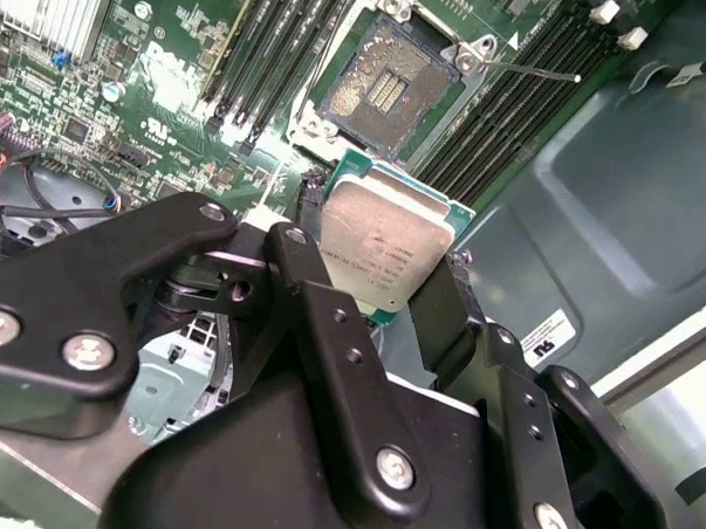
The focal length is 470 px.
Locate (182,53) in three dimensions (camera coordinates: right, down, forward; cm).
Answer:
(-8.7, -10.7, 23.1)

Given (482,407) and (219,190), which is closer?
(482,407)

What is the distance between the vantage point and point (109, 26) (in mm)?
223

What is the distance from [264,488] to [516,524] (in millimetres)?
37

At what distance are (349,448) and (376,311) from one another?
0.333 feet

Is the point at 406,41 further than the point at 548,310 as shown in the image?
Yes

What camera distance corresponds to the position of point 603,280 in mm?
187

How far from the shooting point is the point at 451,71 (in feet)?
0.771

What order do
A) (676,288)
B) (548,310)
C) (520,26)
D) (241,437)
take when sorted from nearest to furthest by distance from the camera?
(241,437)
(676,288)
(548,310)
(520,26)

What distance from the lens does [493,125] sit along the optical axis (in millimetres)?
252

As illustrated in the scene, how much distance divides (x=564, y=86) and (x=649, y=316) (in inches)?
5.41

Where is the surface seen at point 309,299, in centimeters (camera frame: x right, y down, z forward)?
(-0.8, 0.7, 8.8)

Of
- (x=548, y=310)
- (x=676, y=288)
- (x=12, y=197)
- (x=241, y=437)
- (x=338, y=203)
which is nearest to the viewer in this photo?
(x=241, y=437)

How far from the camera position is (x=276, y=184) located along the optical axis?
273 mm

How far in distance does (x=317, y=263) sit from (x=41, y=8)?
0.687ft

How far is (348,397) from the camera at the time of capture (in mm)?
69

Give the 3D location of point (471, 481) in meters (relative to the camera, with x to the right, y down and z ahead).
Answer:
(0.020, 0.036, 0.078)

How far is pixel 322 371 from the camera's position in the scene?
0.074m

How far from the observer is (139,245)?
0.274 feet

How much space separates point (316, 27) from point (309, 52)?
12 mm

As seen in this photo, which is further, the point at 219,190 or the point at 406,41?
the point at 219,190

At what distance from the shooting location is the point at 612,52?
0.229 m

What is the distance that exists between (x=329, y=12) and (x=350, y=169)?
123mm
